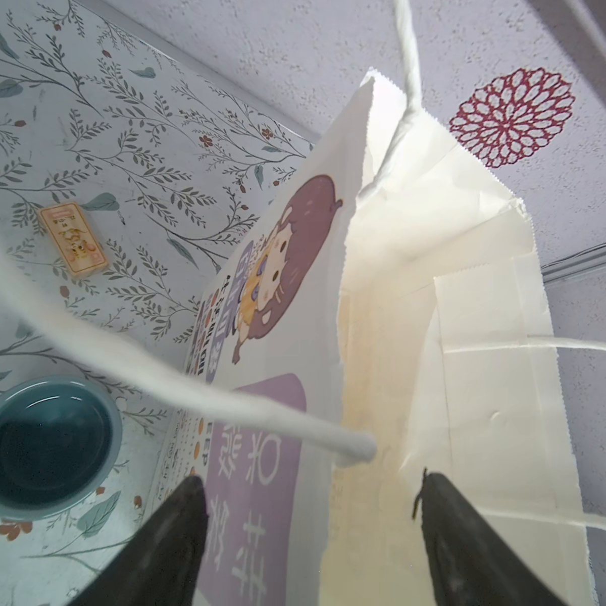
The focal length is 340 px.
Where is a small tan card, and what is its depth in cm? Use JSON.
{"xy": [79, 247], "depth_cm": 28.9}
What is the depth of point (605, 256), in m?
0.752
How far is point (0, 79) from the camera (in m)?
0.302
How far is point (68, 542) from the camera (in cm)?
24.8
